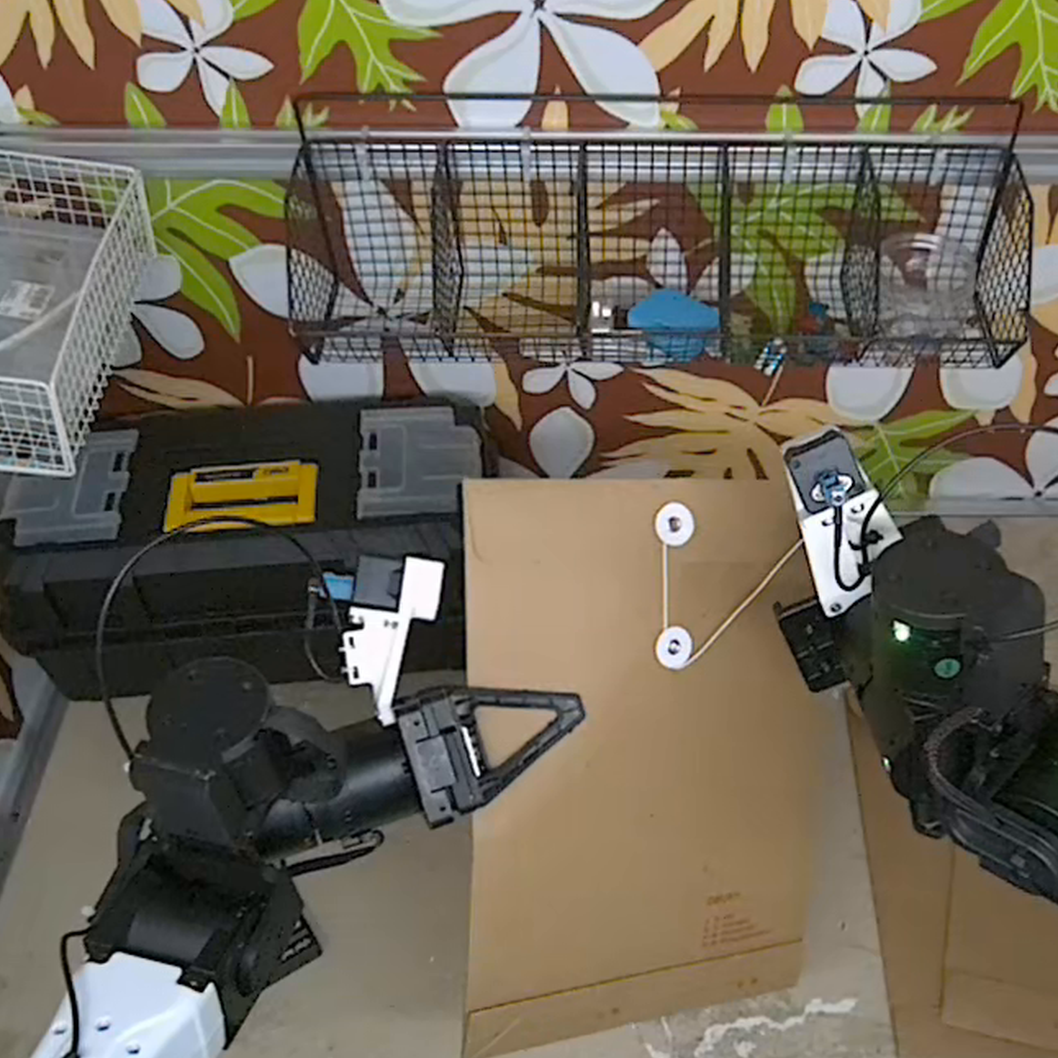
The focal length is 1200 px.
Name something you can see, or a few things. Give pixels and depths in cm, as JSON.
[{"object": "blue object in basket", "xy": [680, 323], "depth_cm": 96.1}, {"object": "black wire basket", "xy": [590, 233], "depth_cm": 99.1}]
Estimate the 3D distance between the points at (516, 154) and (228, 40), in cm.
22.6
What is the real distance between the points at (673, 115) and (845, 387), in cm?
33.1
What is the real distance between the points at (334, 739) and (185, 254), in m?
0.607
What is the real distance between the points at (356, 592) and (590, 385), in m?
0.581
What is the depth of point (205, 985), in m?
0.539
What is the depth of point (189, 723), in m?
0.549
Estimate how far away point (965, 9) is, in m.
0.876
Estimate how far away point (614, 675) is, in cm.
68.5
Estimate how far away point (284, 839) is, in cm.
61.2
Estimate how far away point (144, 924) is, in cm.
56.1
